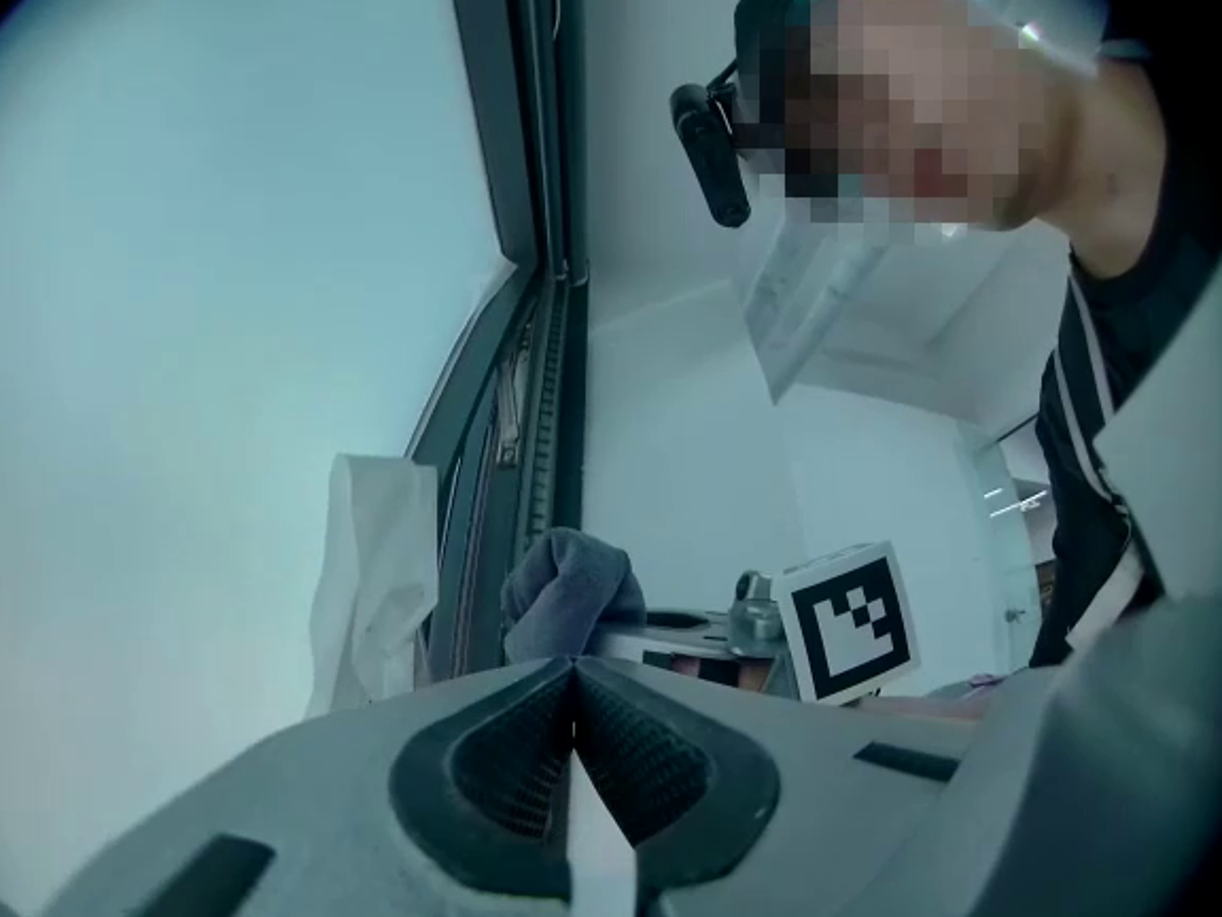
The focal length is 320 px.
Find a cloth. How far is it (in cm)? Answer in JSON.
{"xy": [575, 582], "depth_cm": 17.4}
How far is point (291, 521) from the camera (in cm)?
17.9
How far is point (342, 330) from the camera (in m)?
0.197
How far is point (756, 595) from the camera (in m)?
0.171
